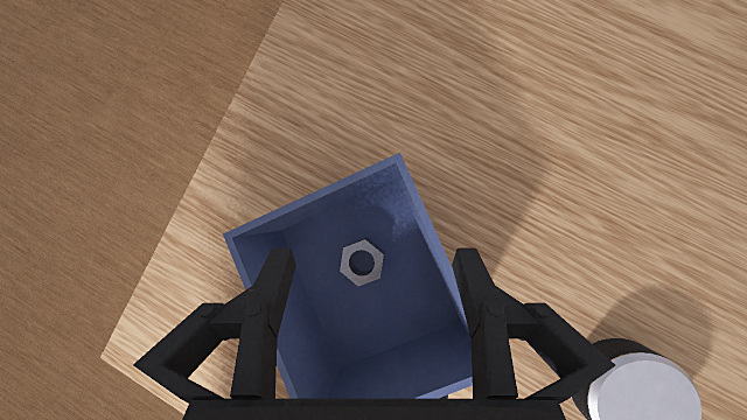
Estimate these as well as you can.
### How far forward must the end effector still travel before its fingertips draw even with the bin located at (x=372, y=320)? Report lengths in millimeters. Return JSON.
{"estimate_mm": 56}

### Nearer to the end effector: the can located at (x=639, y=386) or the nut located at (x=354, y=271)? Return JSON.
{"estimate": "nut"}

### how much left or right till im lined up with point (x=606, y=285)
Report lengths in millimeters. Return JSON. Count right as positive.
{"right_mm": 218}

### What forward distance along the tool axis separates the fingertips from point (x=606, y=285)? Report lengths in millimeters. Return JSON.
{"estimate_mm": 70}

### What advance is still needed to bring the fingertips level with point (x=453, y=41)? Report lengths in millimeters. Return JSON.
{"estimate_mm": 241}

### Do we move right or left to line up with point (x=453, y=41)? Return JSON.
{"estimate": "right"}

